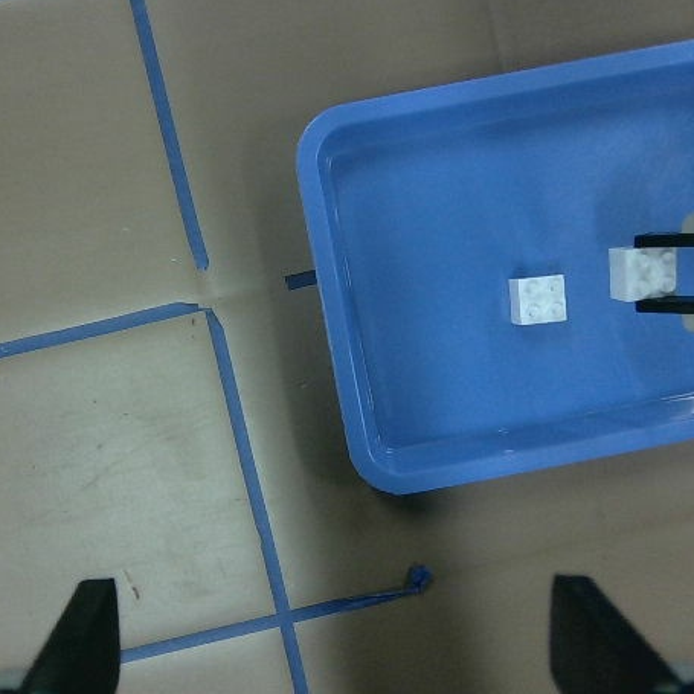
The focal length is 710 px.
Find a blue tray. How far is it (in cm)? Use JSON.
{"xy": [447, 191], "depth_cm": 49.8}
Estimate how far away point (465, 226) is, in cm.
50.0
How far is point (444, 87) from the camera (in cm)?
46.2
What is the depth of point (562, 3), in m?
0.492
